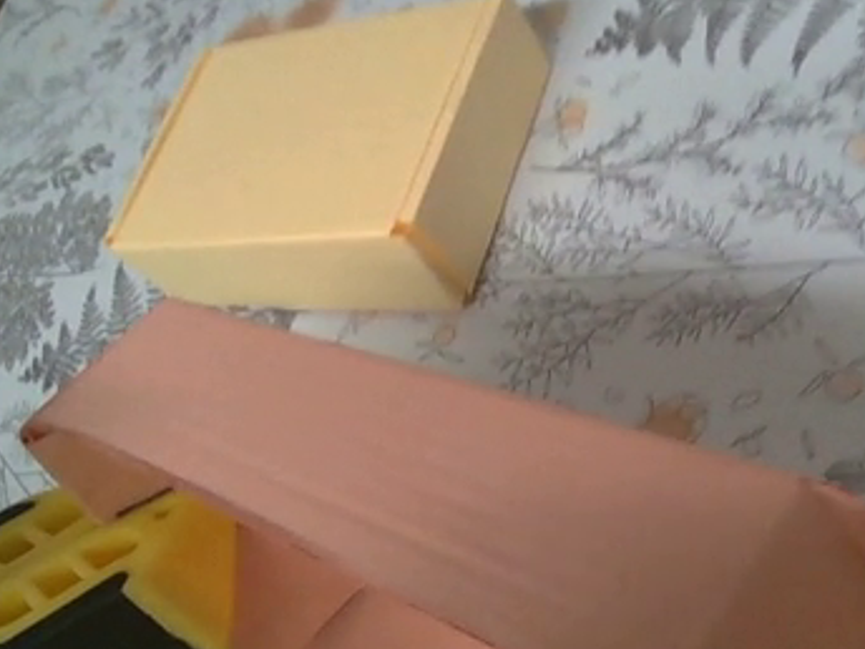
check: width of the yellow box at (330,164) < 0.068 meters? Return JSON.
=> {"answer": false}
